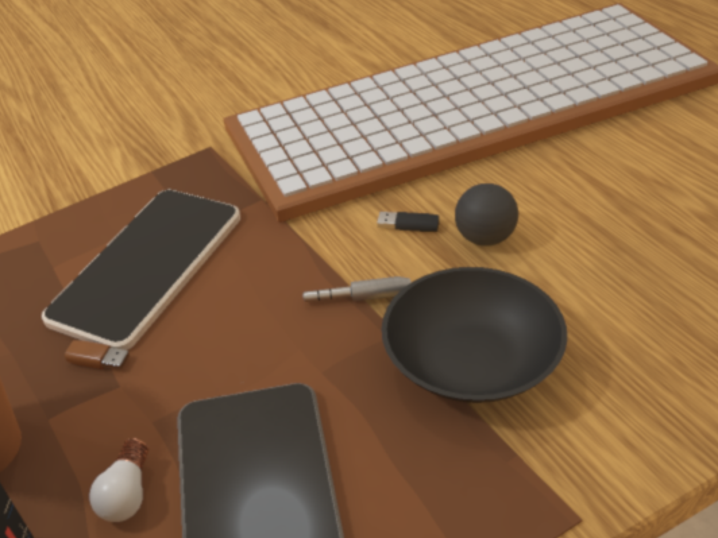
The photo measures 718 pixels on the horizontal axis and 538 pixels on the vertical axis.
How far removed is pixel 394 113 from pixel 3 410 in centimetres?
35.4

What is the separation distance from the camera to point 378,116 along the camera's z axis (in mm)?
646

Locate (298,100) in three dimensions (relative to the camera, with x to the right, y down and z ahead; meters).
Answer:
(-0.047, -0.132, 0.668)

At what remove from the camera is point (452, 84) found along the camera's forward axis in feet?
2.197

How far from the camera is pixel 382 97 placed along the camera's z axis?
26.08 inches

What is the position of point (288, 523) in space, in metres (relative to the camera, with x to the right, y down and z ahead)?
(-0.034, 0.122, 0.405)

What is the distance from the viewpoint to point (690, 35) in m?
0.734

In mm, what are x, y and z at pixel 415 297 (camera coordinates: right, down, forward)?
(32, 16, 497)

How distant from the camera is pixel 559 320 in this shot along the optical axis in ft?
1.540

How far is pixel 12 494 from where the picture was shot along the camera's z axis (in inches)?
17.10

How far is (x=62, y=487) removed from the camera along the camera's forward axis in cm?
43.6

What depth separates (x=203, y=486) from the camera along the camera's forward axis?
0.423 meters

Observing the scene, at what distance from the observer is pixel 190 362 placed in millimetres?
496
